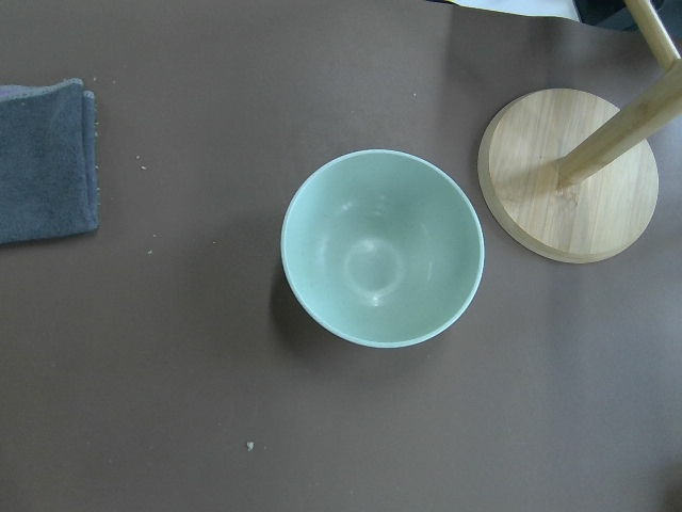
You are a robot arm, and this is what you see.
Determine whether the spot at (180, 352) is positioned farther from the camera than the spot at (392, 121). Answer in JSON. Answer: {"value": false}
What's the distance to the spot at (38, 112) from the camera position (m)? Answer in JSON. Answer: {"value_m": 0.37}
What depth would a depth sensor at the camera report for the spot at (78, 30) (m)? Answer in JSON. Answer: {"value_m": 0.40}
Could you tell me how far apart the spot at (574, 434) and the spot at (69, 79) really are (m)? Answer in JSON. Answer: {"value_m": 0.47}
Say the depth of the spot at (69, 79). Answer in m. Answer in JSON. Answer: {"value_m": 0.39}
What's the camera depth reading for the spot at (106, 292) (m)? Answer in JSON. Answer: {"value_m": 0.35}
